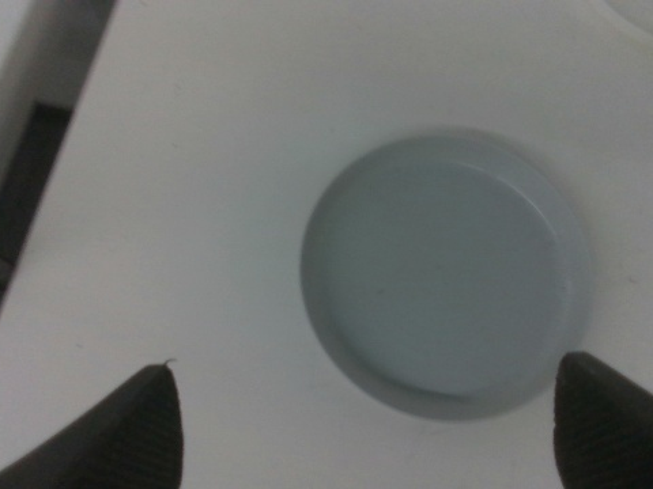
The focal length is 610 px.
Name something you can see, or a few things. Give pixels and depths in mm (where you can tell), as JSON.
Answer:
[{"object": "darker floor", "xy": [25, 174]}, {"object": "grey bowl", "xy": [446, 273], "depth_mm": 391}]

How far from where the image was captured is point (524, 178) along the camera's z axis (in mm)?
407

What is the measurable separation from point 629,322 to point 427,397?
0.141m

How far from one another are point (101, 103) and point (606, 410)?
395 millimetres

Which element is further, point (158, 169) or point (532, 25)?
point (532, 25)

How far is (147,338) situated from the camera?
375 millimetres

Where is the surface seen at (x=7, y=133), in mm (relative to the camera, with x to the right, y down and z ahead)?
(-215, -75, 429)

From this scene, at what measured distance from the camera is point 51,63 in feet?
1.510

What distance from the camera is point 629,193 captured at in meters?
0.415

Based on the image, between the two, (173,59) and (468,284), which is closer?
(468,284)

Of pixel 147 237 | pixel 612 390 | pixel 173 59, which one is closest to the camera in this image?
pixel 612 390

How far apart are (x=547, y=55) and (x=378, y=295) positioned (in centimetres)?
22.3

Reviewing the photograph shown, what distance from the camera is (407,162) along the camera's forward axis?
0.408 meters

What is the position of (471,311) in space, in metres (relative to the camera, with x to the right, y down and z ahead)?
(0.091, 0.043, 0.384)

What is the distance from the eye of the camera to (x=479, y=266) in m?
0.393

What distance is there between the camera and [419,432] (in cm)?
36.6

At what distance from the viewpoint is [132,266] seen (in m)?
0.387

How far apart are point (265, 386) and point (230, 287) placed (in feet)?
0.213
